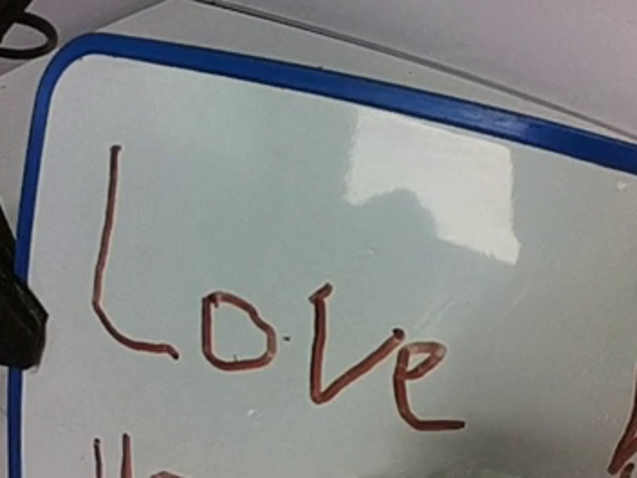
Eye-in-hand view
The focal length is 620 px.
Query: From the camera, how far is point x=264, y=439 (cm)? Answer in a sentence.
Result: It's 14.4 centimeters away.
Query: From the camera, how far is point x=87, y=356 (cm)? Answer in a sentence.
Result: It's 16.2 centimeters away.
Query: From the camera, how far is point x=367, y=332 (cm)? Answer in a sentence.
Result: It's 13.1 centimeters away.
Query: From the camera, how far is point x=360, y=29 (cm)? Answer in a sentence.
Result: It's 67.1 centimeters away.
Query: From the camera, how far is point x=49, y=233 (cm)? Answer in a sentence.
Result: It's 16.3 centimeters away.
